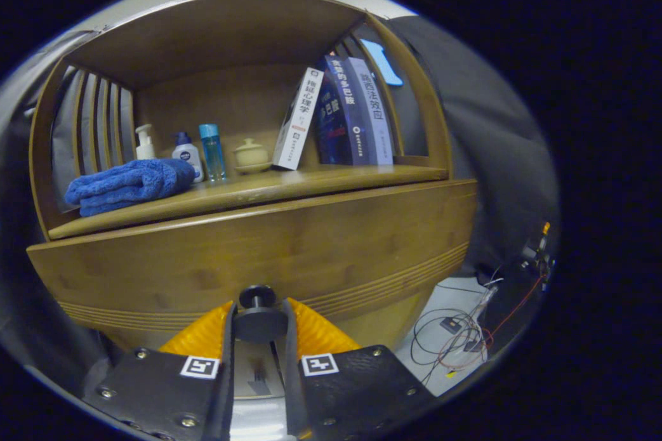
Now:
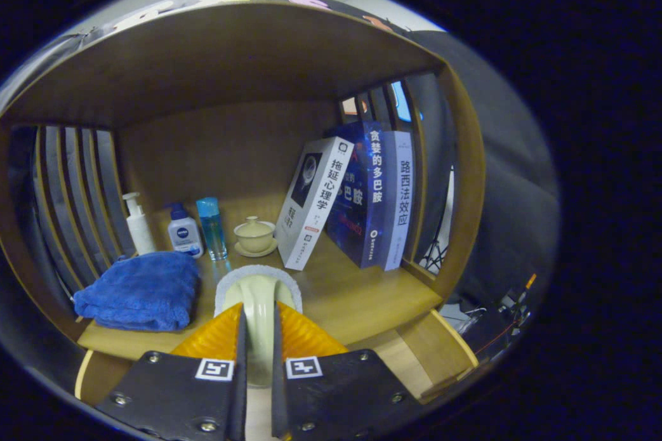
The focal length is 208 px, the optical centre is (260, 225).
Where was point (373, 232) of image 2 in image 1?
[355, 128]
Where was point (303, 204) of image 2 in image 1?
[290, 117]
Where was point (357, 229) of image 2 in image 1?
[341, 131]
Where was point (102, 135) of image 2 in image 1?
[125, 93]
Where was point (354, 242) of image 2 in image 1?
[342, 147]
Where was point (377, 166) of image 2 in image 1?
[343, 80]
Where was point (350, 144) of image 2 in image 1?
[320, 72]
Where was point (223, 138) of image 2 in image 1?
[225, 89]
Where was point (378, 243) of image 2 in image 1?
[363, 139]
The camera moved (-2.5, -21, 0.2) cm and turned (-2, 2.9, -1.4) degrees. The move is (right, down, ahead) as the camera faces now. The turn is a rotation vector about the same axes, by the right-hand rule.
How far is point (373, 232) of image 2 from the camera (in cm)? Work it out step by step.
In image 1: (355, 128)
Lens distortion: too large to triangulate
Depth ≈ 29.5 cm
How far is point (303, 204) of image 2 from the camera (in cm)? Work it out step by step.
In image 1: (290, 117)
Lens distortion: too large to triangulate
Depth ≈ 34.3 cm
